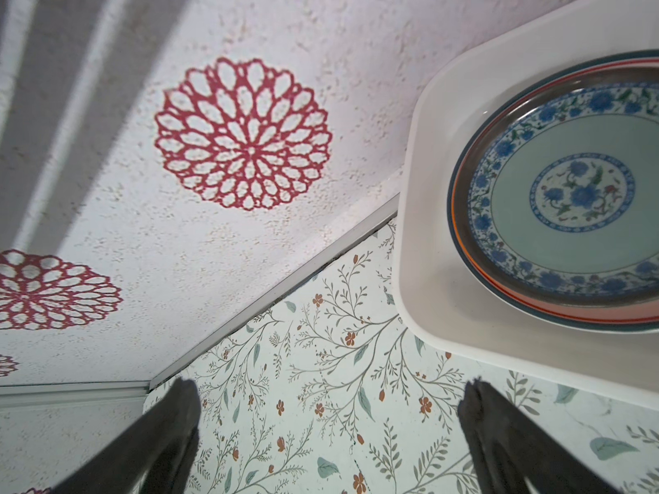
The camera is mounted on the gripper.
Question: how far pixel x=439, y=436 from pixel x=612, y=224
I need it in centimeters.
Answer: 20.8cm

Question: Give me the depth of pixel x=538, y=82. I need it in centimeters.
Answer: 21.4cm

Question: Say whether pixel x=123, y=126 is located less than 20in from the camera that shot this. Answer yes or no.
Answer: yes

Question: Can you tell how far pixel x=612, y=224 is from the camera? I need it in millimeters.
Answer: 171mm

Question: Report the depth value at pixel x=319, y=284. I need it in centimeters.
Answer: 40.0cm

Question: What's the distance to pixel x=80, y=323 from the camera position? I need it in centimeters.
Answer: 46.8cm

